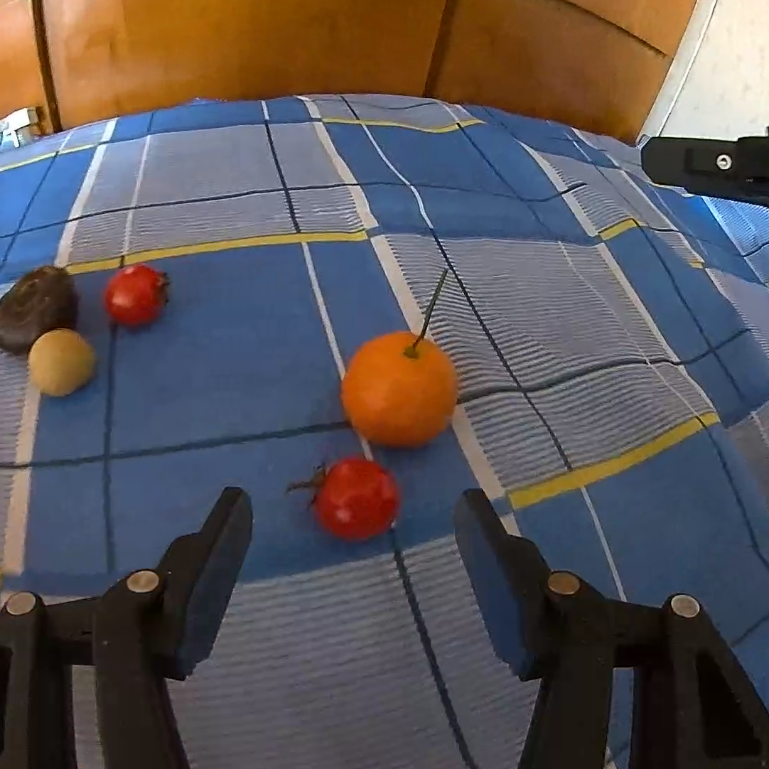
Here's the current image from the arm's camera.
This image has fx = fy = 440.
> Which of the orange at x=400, y=389 or the tan round fruit at x=60, y=362 does not have the other one to its left, from the camera's view?
The tan round fruit.
> Which way should the camera pan to push the dark brown fruit at x=35, y=309 out of the frame as quickly as possible: right or left?
Right.
> For someone being photographed and looking back at this camera, is the tan round fruit at x=60, y=362 on their right or left?
Right.
> If someone who confuses left with right were asked to point at the object on the left here, which would they point at, the dark brown fruit at x=35, y=309 or the orange at x=400, y=389?
The orange.
